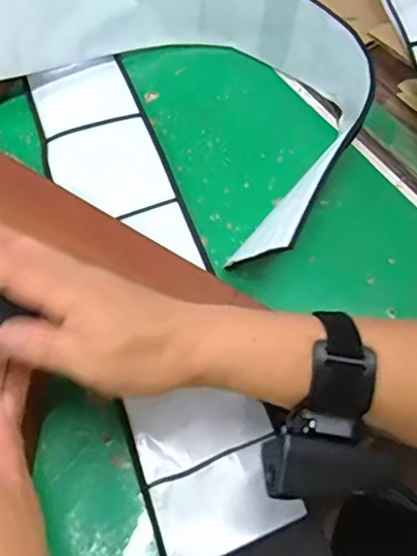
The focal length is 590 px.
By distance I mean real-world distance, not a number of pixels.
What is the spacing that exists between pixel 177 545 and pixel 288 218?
0.704 feet

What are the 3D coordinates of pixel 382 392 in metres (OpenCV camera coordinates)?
(0.098, 0.061, 0.355)

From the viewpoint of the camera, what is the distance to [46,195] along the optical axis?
1.605 ft

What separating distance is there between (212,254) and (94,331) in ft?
0.59

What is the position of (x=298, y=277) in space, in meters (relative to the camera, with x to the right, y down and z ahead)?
(0.072, -0.003, 0.490)

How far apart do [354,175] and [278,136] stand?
80mm

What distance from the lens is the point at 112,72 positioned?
576mm

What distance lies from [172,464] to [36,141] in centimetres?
30.2

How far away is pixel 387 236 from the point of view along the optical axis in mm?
513

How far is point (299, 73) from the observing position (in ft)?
1.89

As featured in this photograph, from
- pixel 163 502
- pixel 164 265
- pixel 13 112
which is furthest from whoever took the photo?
pixel 13 112

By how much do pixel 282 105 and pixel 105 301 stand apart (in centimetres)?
32.4

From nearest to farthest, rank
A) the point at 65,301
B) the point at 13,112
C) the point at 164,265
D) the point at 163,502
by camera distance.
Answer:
the point at 65,301 → the point at 163,502 → the point at 164,265 → the point at 13,112

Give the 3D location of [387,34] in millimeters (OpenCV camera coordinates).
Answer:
(180, -242, 559)

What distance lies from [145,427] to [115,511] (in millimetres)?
51

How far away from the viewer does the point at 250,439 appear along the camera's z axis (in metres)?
0.43

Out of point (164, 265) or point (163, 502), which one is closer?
point (163, 502)

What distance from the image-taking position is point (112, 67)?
0.58 meters

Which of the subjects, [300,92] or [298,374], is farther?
[300,92]

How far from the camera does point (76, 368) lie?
33.4cm

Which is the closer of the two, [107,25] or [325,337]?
[325,337]

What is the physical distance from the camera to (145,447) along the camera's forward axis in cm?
42.7

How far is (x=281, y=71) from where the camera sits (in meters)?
0.59
